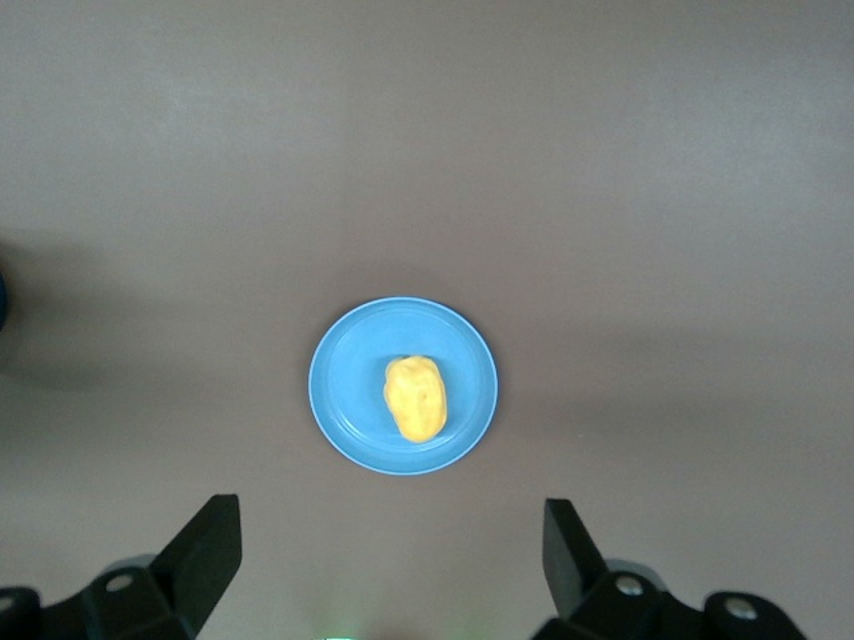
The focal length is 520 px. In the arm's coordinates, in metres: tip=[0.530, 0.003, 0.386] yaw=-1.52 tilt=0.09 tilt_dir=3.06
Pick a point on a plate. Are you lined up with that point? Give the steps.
Plate: at (383, 330)
Where the gripper would land: (420, 305)
Gap right in the picture ~ -0.039 m
Gap up in the picture ~ -0.027 m
Picture right, in the arm's axes = (cos(yaw), sin(yaw)) = (cos(-1.52), sin(-1.52)) = (0.051, -0.999)
Picture up, in the arm's axes = (-sin(yaw), cos(yaw)) = (0.999, 0.051)
Move = gap right * picture right + gap up * picture up = -0.039 * (0.051, -0.999) + (-0.027) * (0.999, 0.051) = (-0.029, 0.038) m
New position = tip + move = (0.530, 0.003) + (-0.029, 0.038) = (0.501, 0.041) m
Length of the move = sqrt((-0.029)**2 + 0.038**2) = 0.048 m
Lined up (within 0.02 m)? 0.048 >= 0.02, so no
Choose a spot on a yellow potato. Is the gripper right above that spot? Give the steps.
Yellow potato: at (416, 400)
Where the gripper would land: (420, 305)
Gap right in the picture ~ -0.004 m
Gap up in the picture ~ -0.088 m
Picture right, in the arm's axes = (cos(yaw), sin(yaw)) = (cos(-1.52), sin(-1.52)) = (0.051, -0.999)
Picture up, in the arm's axes = (-sin(yaw), cos(yaw)) = (0.999, 0.051)
Move = gap right * picture right + gap up * picture up = -0.004 * (0.051, -0.999) + (-0.088) * (0.999, 0.051) = (-0.088, 0.000) m
New position = tip + move = (0.530, 0.003) + (-0.088, 0.000) = (0.442, 0.003) m
Length of the move = sqrt((-0.088)**2 + 0.000**2) = 0.088 m
Lined up (within 0.02 m)? 0.088 >= 0.02, so no
